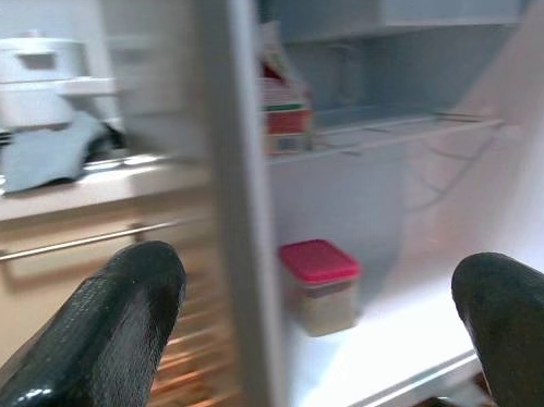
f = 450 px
What is the distance between the camera and pixel column 9, row 15?
a) 94 centimeters
b) 156 centimeters
a

Pixel column 520, row 54 is how far from the camera?
a) 46 centimeters
b) 101 centimeters
a

Depth reading at pixel column 490, row 108?
a) 189 centimeters
b) 98 centimeters
c) 26 centimeters
d) 51 centimeters
d

Depth-wise, pixel column 200, row 406 or pixel column 2, row 47: which comes first?
a) pixel column 200, row 406
b) pixel column 2, row 47
a

For this image, is pixel column 366, row 323 less than 100 centimeters away from the camera?
a) Yes
b) No
a

distance camera pixel column 295, row 279
a) 44 centimeters
b) 82 centimeters
a

